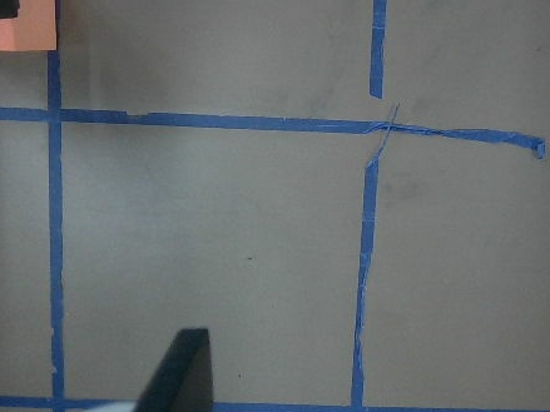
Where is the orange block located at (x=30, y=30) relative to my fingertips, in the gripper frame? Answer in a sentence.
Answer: In the end effector's own frame, reaching the orange block located at (x=30, y=30) takes a move of 0.226 meters to the left, 0.100 meters up and 0.246 meters forward.
